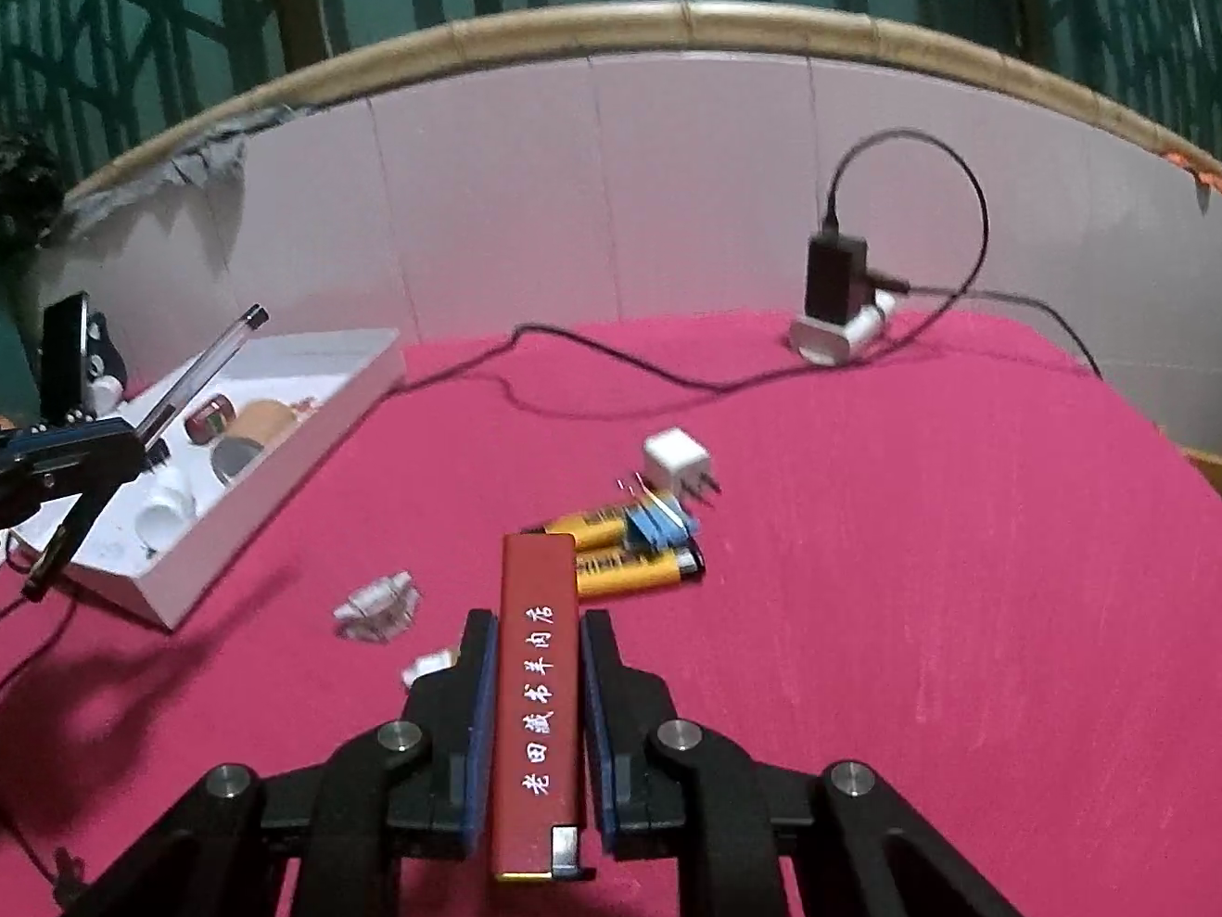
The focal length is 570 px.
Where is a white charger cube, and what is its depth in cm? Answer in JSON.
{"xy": [679, 463], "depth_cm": 28.2}
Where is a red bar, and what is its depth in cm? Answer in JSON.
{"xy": [534, 772], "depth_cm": 8.9}
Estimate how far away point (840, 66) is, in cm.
35.3
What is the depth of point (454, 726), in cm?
7.9
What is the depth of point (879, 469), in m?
0.289
